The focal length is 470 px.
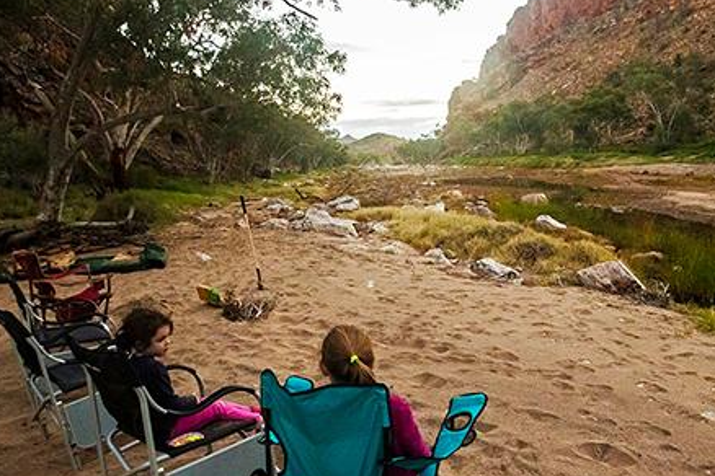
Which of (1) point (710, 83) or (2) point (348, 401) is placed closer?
(2) point (348, 401)

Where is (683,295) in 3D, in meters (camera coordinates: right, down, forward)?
(5.54, 0.98, 7.28)

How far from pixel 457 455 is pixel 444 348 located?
1.95 meters

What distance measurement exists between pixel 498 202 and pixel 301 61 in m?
8.77

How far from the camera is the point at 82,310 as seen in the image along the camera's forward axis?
18.3ft

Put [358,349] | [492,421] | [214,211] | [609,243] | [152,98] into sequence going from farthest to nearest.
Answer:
[152,98] > [214,211] > [609,243] > [492,421] > [358,349]

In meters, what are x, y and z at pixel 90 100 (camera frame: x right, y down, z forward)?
(-7.46, -3.85, 15.25)

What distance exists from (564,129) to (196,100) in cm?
5215

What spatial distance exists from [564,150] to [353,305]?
56.3 m

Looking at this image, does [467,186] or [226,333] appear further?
[467,186]

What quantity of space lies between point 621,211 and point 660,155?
2523cm

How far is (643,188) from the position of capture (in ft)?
74.4

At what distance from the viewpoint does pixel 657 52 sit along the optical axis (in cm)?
6510

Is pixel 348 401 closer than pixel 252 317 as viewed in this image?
Yes

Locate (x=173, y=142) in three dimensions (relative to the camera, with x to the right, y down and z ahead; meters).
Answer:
(-13.43, -6.97, 39.01)

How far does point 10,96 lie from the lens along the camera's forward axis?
29.3 metres

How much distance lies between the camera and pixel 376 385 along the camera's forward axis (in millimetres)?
1728

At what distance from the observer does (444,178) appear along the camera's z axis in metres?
45.8

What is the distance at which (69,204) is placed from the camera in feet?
63.4

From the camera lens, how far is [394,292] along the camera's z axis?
7.41 m

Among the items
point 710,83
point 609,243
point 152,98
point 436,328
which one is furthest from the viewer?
point 710,83

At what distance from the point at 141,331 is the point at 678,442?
3.67 metres

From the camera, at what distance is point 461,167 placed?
219ft
